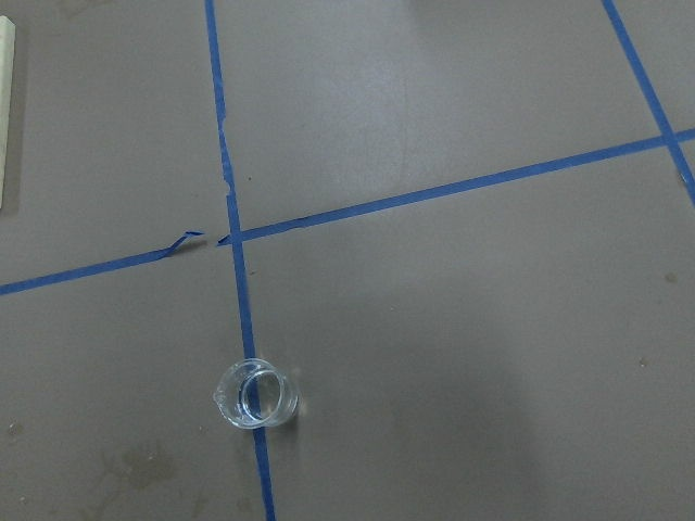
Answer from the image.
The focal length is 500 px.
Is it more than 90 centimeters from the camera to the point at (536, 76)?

no

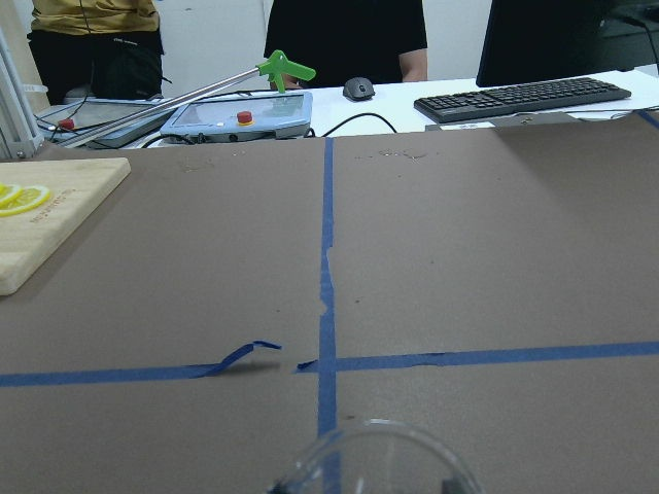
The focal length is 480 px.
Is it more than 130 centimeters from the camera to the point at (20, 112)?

no

